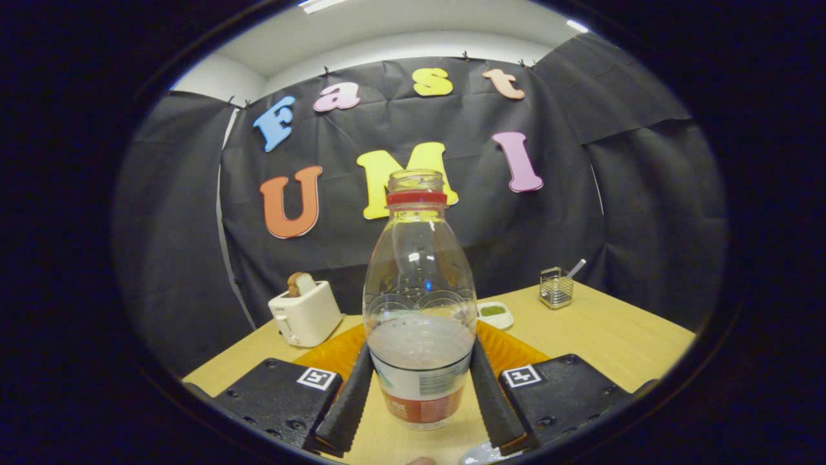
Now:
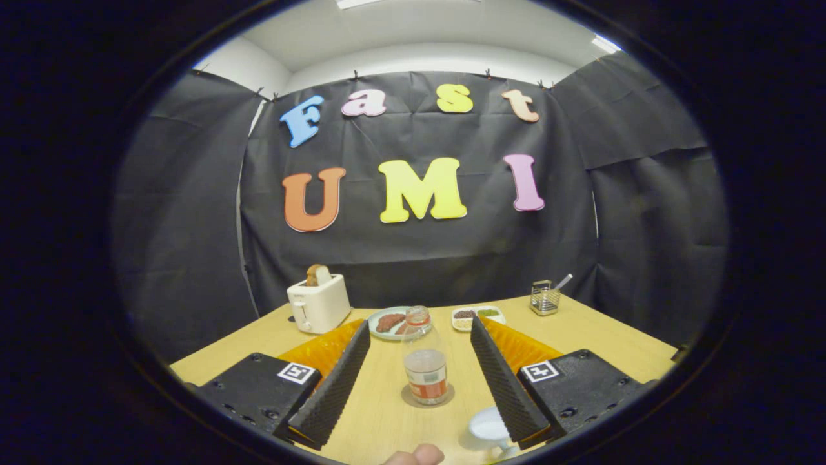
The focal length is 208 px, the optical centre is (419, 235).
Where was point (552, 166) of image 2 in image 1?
[545, 143]
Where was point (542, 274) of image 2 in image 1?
[548, 261]
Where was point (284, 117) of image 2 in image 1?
[256, 123]
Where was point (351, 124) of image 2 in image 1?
[324, 120]
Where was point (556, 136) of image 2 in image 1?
[546, 112]
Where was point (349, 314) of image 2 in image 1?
[341, 322]
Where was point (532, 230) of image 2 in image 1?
[532, 212]
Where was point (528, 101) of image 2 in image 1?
[511, 79]
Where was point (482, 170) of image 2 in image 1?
[470, 151]
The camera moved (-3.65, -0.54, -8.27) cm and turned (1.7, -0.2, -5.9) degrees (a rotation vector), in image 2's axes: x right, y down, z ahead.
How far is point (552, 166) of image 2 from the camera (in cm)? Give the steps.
In image 1: (545, 143)
Lens distortion: too large to triangulate
Depth by eye: about 81.6 cm
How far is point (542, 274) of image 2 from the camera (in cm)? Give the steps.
In image 1: (548, 261)
Lens distortion: too large to triangulate
Depth by eye: about 81.1 cm
